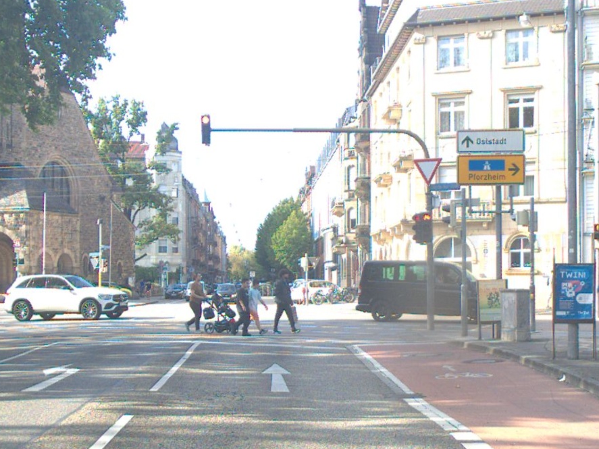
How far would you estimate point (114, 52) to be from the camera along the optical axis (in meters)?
31.7

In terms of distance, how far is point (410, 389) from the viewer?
1508 cm

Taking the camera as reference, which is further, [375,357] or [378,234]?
[378,234]

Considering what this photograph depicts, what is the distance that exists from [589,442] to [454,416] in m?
2.11

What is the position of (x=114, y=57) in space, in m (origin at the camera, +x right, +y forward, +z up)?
(-5.34, 31.89, 4.61)

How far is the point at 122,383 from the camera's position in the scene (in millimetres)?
15494

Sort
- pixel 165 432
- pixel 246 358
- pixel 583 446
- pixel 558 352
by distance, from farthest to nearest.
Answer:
pixel 246 358, pixel 558 352, pixel 165 432, pixel 583 446

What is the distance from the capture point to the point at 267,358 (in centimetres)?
2033

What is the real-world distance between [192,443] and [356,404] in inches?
147

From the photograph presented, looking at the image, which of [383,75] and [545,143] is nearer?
[545,143]

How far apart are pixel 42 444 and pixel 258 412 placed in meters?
3.03

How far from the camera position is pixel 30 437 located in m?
10.2

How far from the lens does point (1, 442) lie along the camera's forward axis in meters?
9.93

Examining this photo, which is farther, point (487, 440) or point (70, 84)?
point (70, 84)

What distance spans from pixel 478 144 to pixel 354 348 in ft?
16.7

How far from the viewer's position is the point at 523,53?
220 ft

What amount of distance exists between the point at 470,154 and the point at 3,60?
12785mm

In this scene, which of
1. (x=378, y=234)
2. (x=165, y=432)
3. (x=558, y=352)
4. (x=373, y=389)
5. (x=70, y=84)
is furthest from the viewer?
(x=378, y=234)

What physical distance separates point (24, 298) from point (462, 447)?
3291 cm

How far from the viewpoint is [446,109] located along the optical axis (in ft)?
204

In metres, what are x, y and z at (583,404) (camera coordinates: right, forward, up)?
(3.39, 12.91, -2.05)

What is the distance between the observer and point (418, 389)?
1504cm

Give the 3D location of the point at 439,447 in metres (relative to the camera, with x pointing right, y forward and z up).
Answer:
(1.25, 9.64, -1.89)
